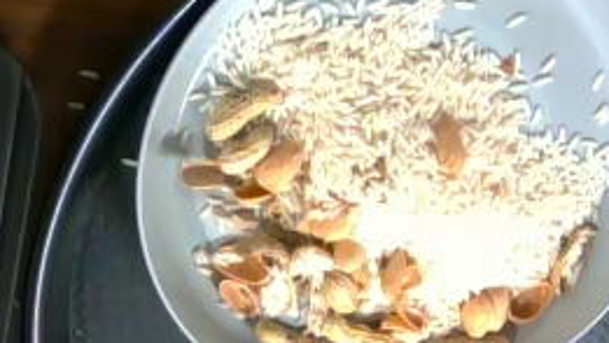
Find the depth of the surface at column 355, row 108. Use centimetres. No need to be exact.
26 centimetres.

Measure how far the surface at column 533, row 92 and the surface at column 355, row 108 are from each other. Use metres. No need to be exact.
0.07 metres.

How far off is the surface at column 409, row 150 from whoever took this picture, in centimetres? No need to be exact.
26 centimetres.

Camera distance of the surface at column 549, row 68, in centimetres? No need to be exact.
28 centimetres.

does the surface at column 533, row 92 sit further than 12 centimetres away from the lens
Yes.

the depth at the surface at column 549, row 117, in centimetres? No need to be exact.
28 centimetres.

